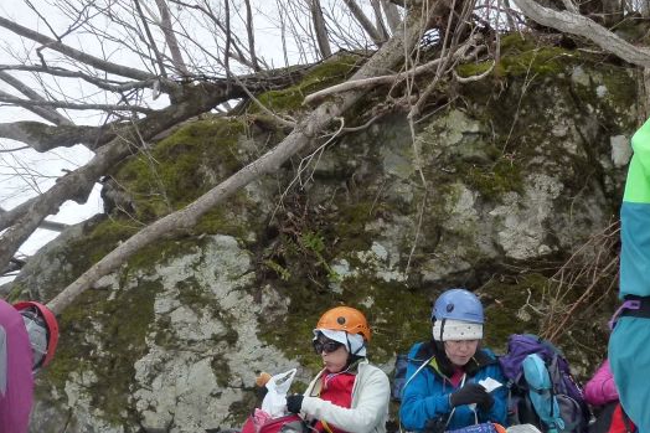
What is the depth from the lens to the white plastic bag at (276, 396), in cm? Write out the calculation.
Edges: (287, 369), (274, 417)
Real size across the view ≈ 34.9 cm
Apparent size = sqrt((287 - 274)^2 + (417 - 369)^2) = 50 px
Focal length ≈ 740 px
Depth = focal length * real size / apparent size = 740 * 34.9 / 50 = 516.5 cm
